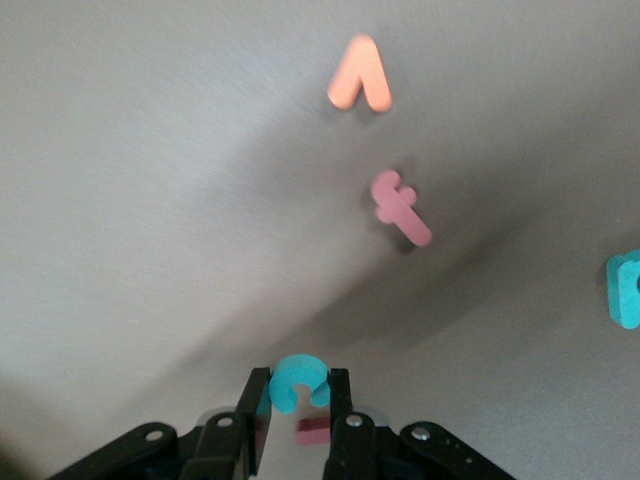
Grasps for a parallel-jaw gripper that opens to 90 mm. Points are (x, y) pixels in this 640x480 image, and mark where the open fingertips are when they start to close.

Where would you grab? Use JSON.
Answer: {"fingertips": [[366, 242], [435, 175]]}

